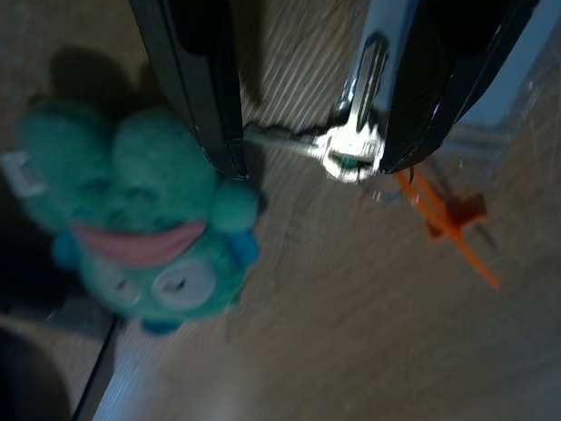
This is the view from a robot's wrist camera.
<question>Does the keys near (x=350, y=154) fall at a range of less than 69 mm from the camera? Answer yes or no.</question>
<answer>no</answer>
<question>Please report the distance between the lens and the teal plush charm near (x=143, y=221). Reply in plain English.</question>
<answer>The teal plush charm near (x=143, y=221) sits 118 mm from the camera.</answer>
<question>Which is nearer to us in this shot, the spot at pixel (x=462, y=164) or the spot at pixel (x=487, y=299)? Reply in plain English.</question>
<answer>Measured from the camera, the closer of the spot at pixel (x=462, y=164) and the spot at pixel (x=487, y=299) is the spot at pixel (x=462, y=164).</answer>
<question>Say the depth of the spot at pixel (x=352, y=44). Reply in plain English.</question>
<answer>Measured from the camera, the spot at pixel (x=352, y=44) is 108 mm away.</answer>
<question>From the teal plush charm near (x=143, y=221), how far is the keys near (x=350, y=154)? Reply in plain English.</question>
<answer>The 3D distance between the teal plush charm near (x=143, y=221) and the keys near (x=350, y=154) comes to 75 mm.</answer>
